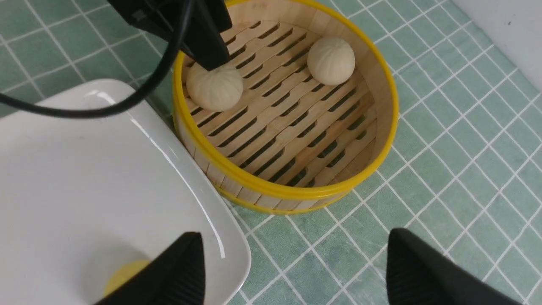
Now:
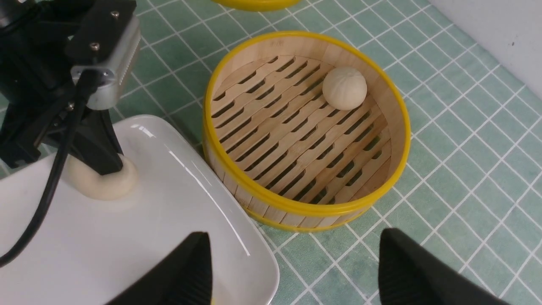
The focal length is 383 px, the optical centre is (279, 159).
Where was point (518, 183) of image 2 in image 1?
[503, 170]
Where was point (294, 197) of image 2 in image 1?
[270, 178]
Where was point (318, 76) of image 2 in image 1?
[304, 45]
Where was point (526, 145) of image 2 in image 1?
[514, 131]
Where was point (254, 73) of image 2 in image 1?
[233, 38]
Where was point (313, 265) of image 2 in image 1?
[287, 249]
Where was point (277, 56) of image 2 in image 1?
[259, 21]
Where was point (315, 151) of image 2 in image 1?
[296, 129]
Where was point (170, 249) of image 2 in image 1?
[133, 229]
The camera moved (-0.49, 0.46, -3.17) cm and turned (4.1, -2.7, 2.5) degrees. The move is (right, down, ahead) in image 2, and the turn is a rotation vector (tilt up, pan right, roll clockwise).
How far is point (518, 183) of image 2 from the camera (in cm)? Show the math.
Match in image 1: (503, 170)
Lens distortion: small
Corrected for the turn = (503, 170) rotated by (-4.1, 2.7, -2.5) degrees = (530, 188)
Parallax in x = 530 - 518 = 12 px
Pixels from centre = 530 - 279 = 251 px
Depth = (focal length * move right - pixels from centre * move ahead) / parallax = (383 * (-0.49) - 251 * (-3.17)) / 12 = (-187.67 - (-795.67)) / 12 = 608 / 12 = 50.7 cm
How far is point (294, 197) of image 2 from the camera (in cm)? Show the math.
Match in image 1: (270, 178)
Lens distortion: small
Corrected for the turn = (270, 178) rotated by (-4.1, 2.7, -2.5) degrees = (289, 206)
Parallax in y = 206 - 197 = 9 px, too small to triangulate
Estimated depth ~ 40.3 cm
